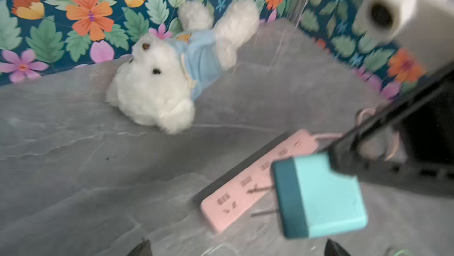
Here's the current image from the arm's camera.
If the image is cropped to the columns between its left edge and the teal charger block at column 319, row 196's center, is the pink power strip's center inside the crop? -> Yes.
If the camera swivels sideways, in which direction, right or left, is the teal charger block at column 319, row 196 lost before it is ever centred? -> Left.
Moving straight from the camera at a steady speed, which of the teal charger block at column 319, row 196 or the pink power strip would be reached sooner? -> The teal charger block.
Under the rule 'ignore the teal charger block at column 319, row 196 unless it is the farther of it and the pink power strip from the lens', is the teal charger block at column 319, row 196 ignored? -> Yes.
